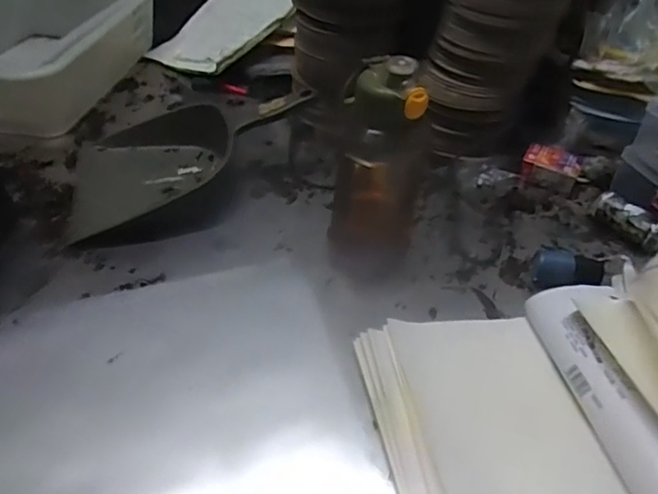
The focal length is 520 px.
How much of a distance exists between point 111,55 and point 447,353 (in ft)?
2.551

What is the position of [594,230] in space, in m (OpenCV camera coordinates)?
(0.334, -0.020, 0.655)

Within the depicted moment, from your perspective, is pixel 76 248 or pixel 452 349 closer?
pixel 452 349

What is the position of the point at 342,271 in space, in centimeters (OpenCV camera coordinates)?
(1.6, 2.8, 60.2)

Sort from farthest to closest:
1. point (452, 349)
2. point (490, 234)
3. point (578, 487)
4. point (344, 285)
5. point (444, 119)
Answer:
1. point (444, 119)
2. point (490, 234)
3. point (344, 285)
4. point (452, 349)
5. point (578, 487)

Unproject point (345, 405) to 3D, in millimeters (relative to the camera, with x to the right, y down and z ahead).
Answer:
(15, 146, 478)

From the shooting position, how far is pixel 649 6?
64.0 cm

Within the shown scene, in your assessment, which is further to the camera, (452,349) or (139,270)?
(139,270)

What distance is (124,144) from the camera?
2.552 ft

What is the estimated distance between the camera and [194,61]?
0.925m

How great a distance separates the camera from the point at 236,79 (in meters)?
0.903

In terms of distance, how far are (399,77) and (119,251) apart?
38.4 centimetres

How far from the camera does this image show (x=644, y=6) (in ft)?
2.099

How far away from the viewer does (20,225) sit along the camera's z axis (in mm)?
650

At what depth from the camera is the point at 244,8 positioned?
3.336ft

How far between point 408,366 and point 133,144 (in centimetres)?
53.1

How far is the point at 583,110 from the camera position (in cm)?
72.4

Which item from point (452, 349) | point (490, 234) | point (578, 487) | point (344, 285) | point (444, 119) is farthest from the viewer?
point (444, 119)

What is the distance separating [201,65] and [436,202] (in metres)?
0.490

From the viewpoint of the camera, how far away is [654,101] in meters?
0.651

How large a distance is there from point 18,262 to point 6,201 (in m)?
0.111

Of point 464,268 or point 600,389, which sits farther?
point 464,268

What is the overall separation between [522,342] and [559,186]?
29.2 centimetres
